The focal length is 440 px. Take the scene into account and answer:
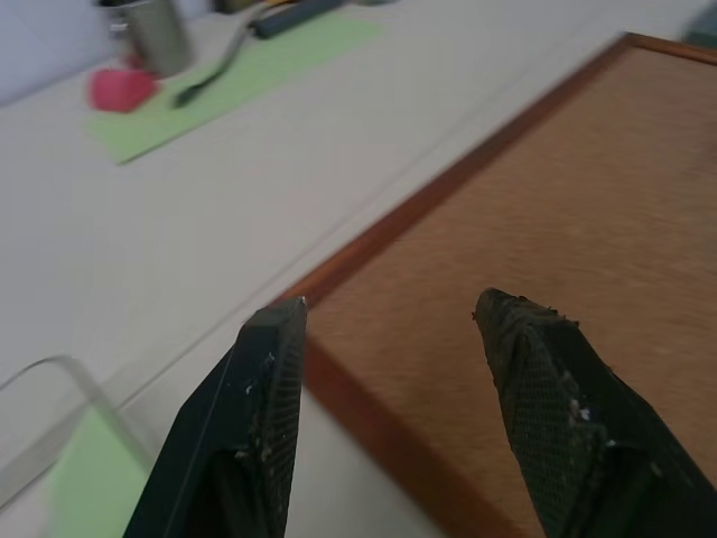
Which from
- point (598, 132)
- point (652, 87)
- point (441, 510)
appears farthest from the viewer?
point (652, 87)

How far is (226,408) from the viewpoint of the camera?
64mm

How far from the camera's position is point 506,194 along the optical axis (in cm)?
26.4

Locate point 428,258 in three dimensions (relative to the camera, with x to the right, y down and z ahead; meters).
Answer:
(0.038, -0.007, 0.239)

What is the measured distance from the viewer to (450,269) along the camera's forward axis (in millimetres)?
232

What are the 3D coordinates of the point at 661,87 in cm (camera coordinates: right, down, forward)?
(22.3, -13.5, 31.9)

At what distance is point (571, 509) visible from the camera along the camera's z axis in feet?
0.210

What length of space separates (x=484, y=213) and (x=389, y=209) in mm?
60

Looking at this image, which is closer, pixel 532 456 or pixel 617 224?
pixel 532 456

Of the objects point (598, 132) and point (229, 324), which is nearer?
point (229, 324)

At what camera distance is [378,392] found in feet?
0.631

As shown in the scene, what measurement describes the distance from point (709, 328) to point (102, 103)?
0.491 meters

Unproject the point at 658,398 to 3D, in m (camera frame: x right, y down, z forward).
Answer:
(0.122, 0.052, 0.177)

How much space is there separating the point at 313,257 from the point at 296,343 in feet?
0.581

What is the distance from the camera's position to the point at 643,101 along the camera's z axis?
310 millimetres

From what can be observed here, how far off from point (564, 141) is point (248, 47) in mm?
349

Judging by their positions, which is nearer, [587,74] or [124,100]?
[587,74]

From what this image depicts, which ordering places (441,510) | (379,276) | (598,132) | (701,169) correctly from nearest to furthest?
(441,510)
(379,276)
(701,169)
(598,132)

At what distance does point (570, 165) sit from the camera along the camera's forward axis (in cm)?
27.4

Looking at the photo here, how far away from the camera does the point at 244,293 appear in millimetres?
251

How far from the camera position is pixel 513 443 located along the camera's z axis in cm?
8.6

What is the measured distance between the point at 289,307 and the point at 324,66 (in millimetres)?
391
